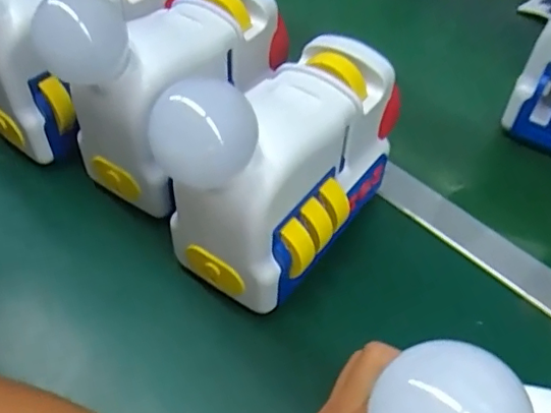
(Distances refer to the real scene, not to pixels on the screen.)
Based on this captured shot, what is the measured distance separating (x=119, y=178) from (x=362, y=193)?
0.654ft

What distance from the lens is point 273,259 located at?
392mm

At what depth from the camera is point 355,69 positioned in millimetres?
441

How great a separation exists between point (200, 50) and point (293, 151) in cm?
13.6

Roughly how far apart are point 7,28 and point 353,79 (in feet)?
0.894

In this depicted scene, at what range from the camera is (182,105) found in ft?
1.006

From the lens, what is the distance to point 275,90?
1.322 feet

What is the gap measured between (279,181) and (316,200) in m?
0.055

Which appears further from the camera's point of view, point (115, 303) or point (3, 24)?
point (115, 303)

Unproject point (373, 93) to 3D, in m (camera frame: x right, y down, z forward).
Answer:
(0.074, -0.086, 0.434)

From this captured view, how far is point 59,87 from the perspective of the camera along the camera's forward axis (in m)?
0.476

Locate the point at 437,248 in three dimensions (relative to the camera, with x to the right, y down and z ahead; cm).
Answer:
(14.4, 3.8, 50.9)

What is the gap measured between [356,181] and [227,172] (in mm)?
161

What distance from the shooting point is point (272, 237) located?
380 mm

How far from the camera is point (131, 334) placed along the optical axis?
0.595 metres

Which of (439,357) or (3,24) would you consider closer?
(439,357)

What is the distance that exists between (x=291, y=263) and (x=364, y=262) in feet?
0.517

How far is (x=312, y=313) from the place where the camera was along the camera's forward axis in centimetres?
55.0

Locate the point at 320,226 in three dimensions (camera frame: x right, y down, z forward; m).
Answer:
(0.032, 0.014, 0.413)

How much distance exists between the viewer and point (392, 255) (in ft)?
1.726

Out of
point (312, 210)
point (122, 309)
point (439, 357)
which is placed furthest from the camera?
point (122, 309)

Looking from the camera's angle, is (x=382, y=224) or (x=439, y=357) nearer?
(x=439, y=357)

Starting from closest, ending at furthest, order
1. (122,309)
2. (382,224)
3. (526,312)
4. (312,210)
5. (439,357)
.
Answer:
(439,357), (312,210), (526,312), (382,224), (122,309)
